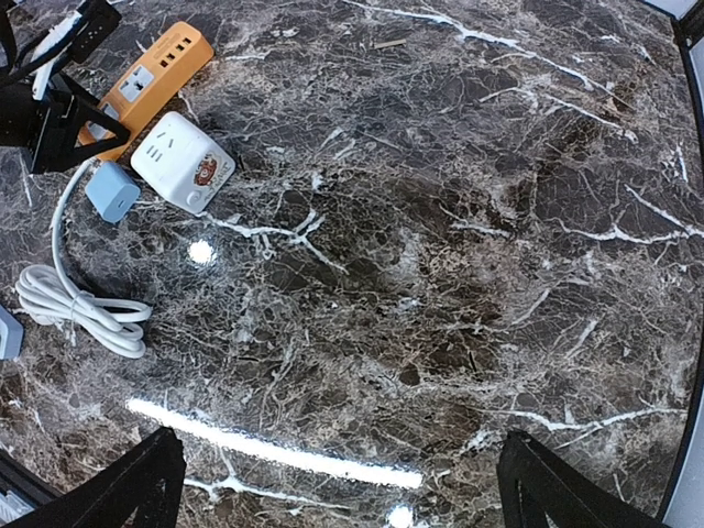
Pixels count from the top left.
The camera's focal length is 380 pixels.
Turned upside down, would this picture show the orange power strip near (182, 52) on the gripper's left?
no
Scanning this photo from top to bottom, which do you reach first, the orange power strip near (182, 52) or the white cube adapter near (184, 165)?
the orange power strip
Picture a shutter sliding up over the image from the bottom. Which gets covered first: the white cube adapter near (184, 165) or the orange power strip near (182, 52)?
the white cube adapter
